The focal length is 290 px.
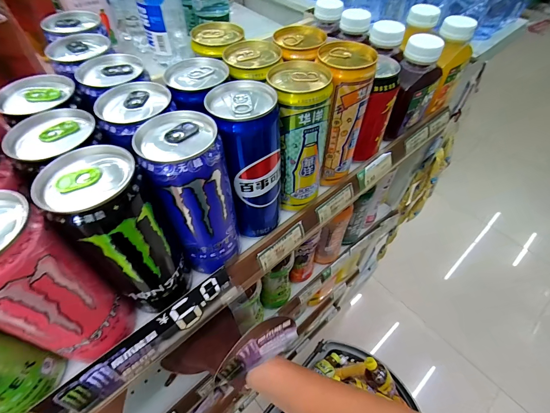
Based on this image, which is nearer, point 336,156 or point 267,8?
point 336,156

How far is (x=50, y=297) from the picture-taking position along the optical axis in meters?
0.164

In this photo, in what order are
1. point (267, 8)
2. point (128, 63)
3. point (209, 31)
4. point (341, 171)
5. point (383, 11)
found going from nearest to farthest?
point (128, 63)
point (209, 31)
point (341, 171)
point (383, 11)
point (267, 8)

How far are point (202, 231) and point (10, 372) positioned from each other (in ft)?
0.486

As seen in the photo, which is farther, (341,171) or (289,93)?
(341,171)

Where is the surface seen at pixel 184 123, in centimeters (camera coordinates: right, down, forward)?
(-6.2, -5.7, 19.8)

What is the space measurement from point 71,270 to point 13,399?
0.105 m

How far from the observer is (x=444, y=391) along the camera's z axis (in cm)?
172.5

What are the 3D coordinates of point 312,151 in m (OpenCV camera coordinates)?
(0.034, -0.050, 0.267)

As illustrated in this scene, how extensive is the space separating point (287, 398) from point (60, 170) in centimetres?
32.3

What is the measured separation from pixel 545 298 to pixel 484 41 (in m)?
2.178

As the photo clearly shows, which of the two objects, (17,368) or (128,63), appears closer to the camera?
(17,368)

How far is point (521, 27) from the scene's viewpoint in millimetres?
535

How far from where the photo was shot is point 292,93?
23.5 cm

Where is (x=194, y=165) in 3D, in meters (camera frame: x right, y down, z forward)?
(-0.050, -0.026, 0.181)

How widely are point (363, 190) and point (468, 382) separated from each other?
1739mm

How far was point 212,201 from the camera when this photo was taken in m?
0.209

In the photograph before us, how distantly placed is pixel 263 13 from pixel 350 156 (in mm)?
568

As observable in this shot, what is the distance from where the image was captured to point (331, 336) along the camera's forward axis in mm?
1520

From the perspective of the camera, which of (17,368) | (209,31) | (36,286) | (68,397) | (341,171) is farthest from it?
(341,171)

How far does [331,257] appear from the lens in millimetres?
576

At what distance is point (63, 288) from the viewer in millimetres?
170

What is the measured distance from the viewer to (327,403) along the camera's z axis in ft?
1.053
